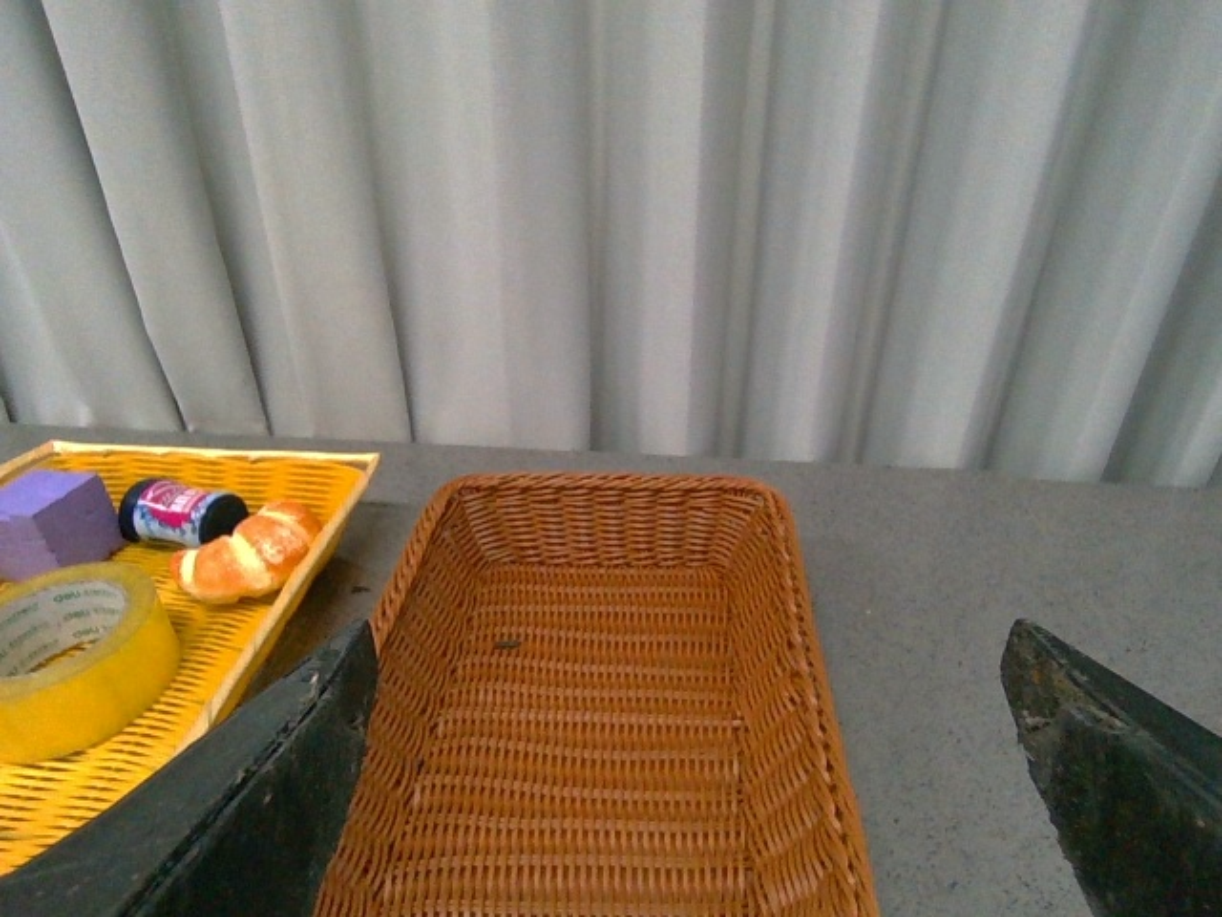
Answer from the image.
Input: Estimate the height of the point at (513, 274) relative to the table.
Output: 17.3 centimetres.
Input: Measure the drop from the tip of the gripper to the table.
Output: 27.5 centimetres.
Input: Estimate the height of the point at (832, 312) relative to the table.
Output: 14.4 centimetres.
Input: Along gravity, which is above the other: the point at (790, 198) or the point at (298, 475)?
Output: The point at (790, 198).
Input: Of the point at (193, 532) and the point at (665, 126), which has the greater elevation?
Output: The point at (665, 126).
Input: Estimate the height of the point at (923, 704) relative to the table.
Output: 0.0 centimetres.
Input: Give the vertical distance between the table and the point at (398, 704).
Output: 3.8 centimetres.
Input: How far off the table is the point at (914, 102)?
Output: 30.6 centimetres.
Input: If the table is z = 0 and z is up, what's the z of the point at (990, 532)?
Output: 0.0 centimetres.
